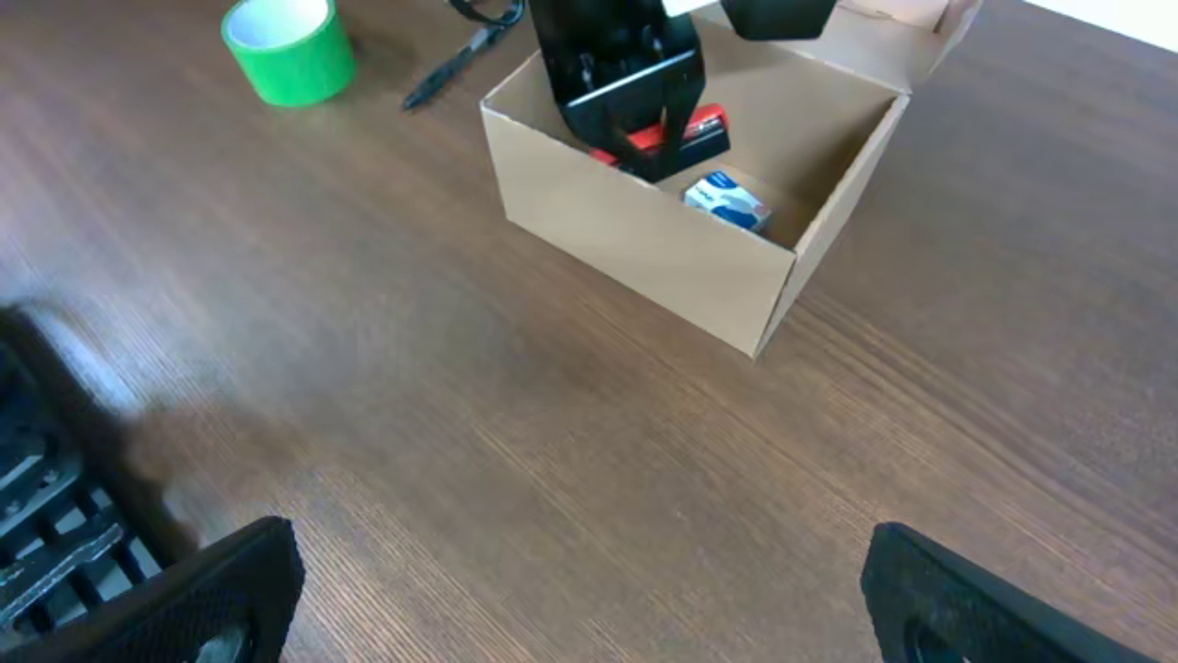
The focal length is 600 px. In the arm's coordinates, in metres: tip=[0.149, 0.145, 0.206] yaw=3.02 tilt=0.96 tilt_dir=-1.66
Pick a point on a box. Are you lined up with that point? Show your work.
Box: pixel (812, 94)
Spot straight below the gripper: (603, 636)
Gap right in the image ≈ 0.127 m
Gap up in the image ≈ 0.281 m
Image right, in the arm's axes = (cos(yaw), sin(yaw)) = (cos(3.02), sin(3.02)) = (-0.993, 0.121)
Image up, in the arm's axes = (-sin(yaw), cos(yaw)) = (-0.121, -0.993)
Move = gap right · image right + gap up · image up = 0.127 · (-0.993, 0.121) + 0.281 · (-0.121, -0.993) = (-0.160, -0.264) m
Target = tip + move = (0.149, 0.145) + (-0.160, -0.264) = (-0.011, -0.119) m
Distance to move = √((-0.160)² + (-0.264)²) = 0.309 m
Lined up (within 0.02 m)? 0.309 ≥ 0.02, so no
